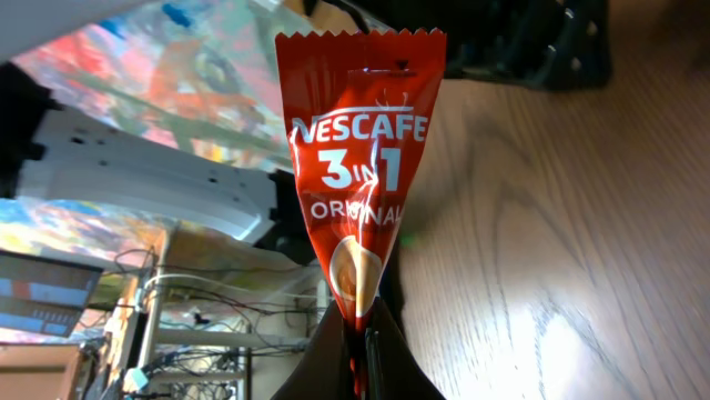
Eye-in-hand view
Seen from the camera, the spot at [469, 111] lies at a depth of 0.418m.
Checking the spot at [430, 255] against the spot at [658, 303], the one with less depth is the spot at [658, 303].
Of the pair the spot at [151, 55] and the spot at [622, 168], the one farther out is the spot at [151, 55].
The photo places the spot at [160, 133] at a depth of 1.068m.
